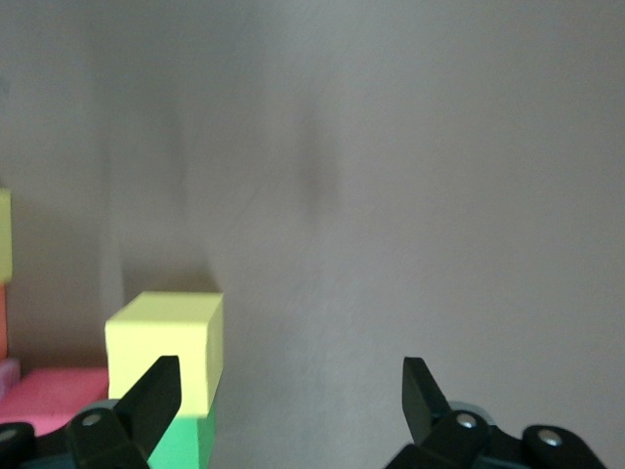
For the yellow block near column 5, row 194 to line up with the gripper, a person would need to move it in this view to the right.
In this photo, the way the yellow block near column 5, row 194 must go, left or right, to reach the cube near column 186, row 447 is right.
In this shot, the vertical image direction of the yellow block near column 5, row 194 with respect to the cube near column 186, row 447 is up.
